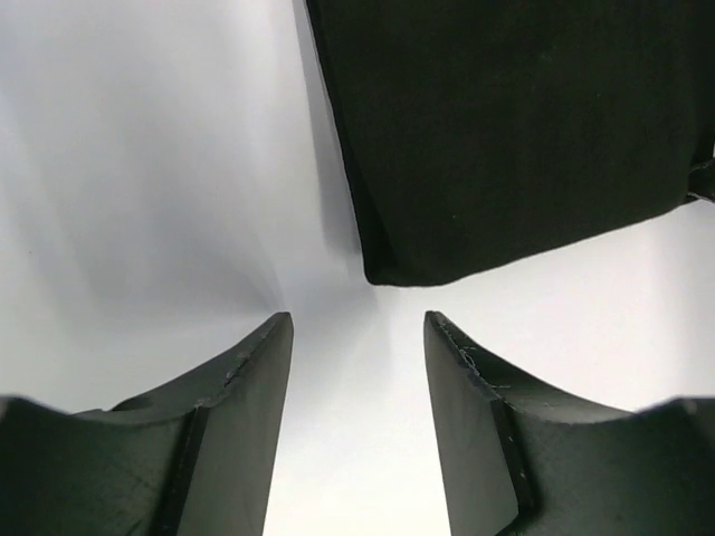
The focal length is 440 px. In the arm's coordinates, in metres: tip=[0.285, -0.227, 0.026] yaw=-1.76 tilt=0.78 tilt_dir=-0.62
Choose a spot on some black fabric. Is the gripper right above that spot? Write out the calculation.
Black fabric: at (512, 128)
Spot straight below the gripper: (338, 310)
Offset right in the picture ~ 0.071 m
Offset up in the picture ~ 0.067 m
Picture right, in the arm's axes = (cos(yaw), sin(yaw)) = (cos(-1.76), sin(-1.76)) = (-0.188, -0.982)
Picture up, in the arm's axes = (-sin(yaw), cos(yaw)) = (0.982, -0.188)
Move = offset right * picture right + offset up * picture up = 0.071 * (-0.188, -0.982) + 0.067 * (0.982, -0.188) = (0.052, -0.082) m
Target = tip + move = (0.285, -0.227) + (0.052, -0.082) = (0.337, -0.309) m
Distance to move = sqrt(0.052**2 + (-0.082)**2) = 0.097 m
Lined up (within 0.02 m)? 0.097 >= 0.02, so no
